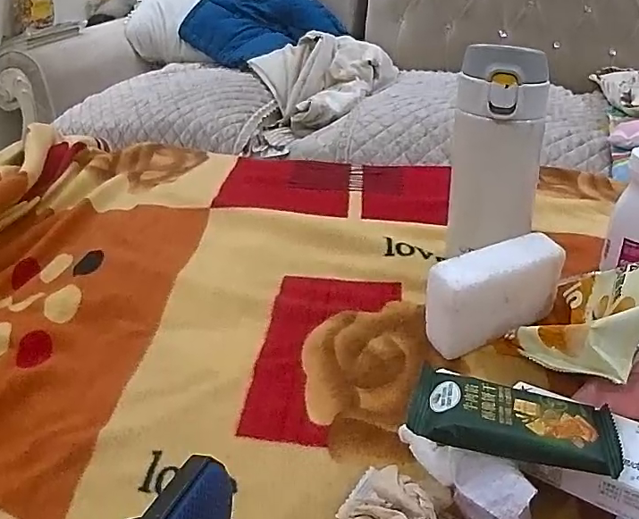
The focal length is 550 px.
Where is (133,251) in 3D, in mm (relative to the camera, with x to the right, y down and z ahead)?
(-159, -9, 450)

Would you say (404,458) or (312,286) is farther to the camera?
(312,286)

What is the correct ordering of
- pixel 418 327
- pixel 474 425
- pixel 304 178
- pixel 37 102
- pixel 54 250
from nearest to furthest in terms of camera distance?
pixel 474 425 < pixel 418 327 < pixel 54 250 < pixel 304 178 < pixel 37 102

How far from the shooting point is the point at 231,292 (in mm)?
398

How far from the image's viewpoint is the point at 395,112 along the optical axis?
1132 millimetres

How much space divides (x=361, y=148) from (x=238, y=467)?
0.904 meters

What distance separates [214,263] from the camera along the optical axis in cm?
43.3

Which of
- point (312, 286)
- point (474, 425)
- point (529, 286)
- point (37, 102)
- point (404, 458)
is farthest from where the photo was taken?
point (37, 102)

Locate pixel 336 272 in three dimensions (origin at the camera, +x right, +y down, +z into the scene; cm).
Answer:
(1.3, 1.0, 41.4)

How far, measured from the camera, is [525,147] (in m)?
0.344

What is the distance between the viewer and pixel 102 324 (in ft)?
1.226

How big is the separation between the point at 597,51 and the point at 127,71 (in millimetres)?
1437

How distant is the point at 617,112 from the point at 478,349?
44.92 inches

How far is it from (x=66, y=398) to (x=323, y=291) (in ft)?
0.636

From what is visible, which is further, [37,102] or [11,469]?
[37,102]

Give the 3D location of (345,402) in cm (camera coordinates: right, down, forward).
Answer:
(1.3, 8.0, 30.3)

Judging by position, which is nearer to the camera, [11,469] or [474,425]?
[474,425]

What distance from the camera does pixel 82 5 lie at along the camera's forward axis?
5.541 feet

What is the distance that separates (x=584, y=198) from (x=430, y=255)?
208 millimetres

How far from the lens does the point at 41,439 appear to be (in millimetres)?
288

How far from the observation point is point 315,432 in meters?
0.286

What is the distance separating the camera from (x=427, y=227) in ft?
1.497

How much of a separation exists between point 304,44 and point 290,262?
3.535 ft
